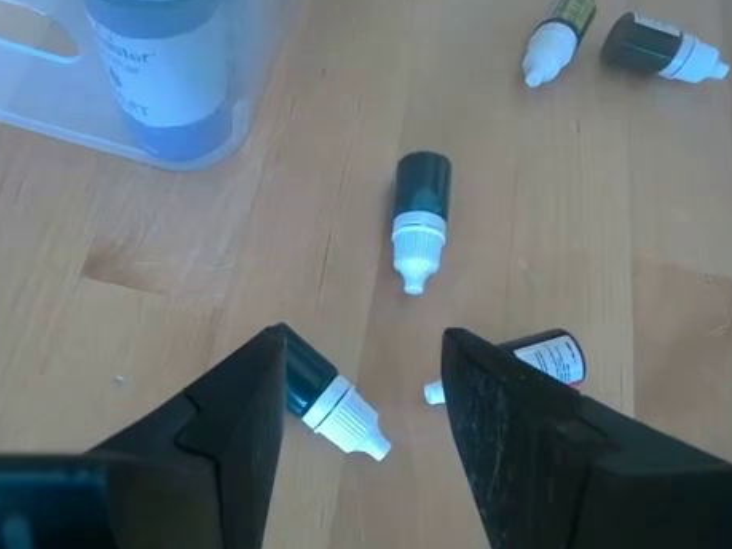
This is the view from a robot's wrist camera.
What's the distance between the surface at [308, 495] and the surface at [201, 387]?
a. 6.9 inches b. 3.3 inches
b. 3.3 inches

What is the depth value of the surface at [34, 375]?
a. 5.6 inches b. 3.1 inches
a. 5.6 inches

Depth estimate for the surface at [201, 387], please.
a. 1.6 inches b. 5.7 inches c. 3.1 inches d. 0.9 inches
c. 3.1 inches

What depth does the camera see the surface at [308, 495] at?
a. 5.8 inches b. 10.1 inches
a. 5.8 inches

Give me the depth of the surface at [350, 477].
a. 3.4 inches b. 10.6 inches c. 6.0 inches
c. 6.0 inches

